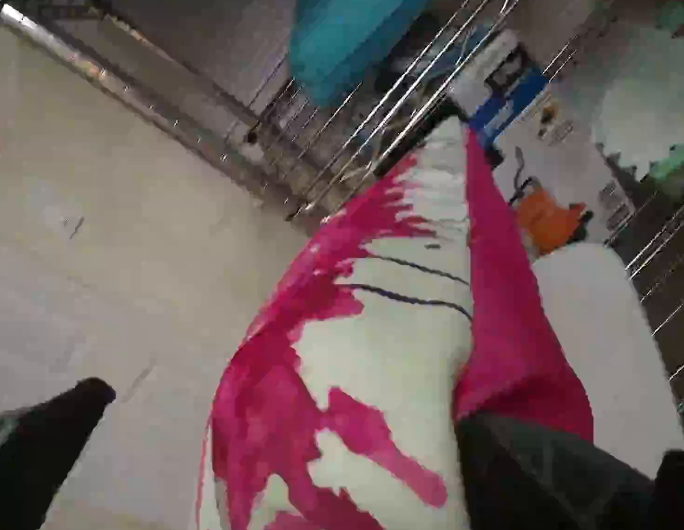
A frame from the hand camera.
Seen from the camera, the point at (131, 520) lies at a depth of 141.4 centimetres.
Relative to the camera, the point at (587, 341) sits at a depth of 38.8 centimetres.
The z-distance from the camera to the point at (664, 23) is 67.0 centimetres.
